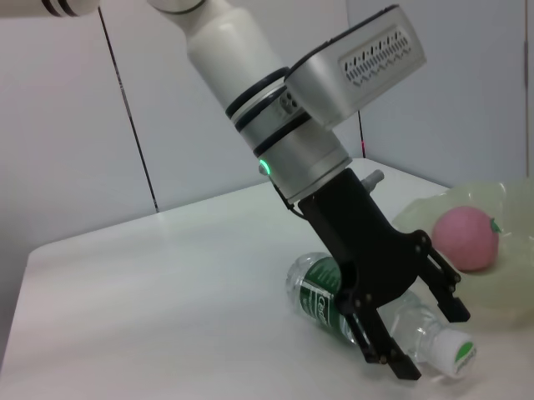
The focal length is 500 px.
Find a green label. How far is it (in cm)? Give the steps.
Pixel: (321, 281)
Endpoints: (319, 260), (320, 322)
Span in the image = sqrt((320 - 319)^2 + (322 - 260)^2) = 62 px
True span: about 5.5 cm
Distance = focal length * true span / span in the image = 500 * 5.5 / 62 = 44.4 cm
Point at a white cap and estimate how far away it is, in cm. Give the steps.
Pixel: (453, 352)
Endpoints: (443, 372), (462, 332)
Span in the image = sqrt((462 - 443)^2 + (372 - 332)^2) = 44 px
True span: about 3.2 cm
Distance = focal length * true span / span in the image = 500 * 3.2 / 44 = 36.4 cm
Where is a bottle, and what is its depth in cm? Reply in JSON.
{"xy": [430, 342], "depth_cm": 37.8}
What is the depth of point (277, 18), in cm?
84.2
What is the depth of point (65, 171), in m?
0.807
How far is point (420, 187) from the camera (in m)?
0.764
